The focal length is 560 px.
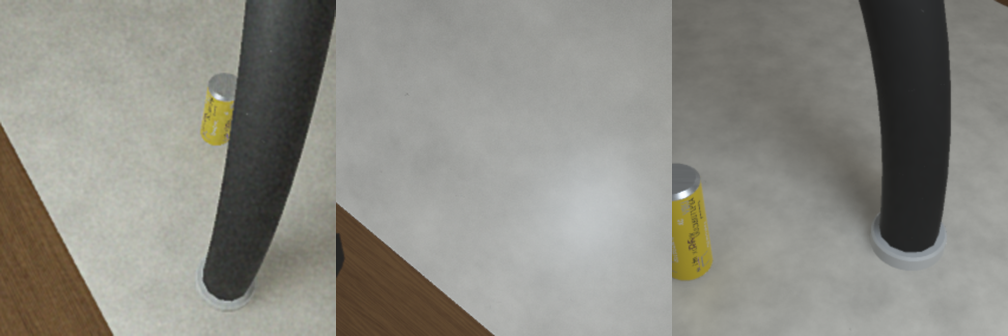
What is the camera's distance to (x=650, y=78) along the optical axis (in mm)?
376

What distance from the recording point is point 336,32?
0.43m

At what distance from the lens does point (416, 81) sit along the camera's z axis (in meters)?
0.43

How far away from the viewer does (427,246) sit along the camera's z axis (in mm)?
482

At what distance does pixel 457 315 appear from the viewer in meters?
1.47

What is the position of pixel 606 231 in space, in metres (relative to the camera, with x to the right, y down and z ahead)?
(0.079, 0.048, 0.426)

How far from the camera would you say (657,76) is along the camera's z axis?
374mm

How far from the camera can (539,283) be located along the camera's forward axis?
46.2 cm

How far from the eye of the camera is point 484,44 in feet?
1.32

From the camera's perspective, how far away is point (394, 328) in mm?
1553
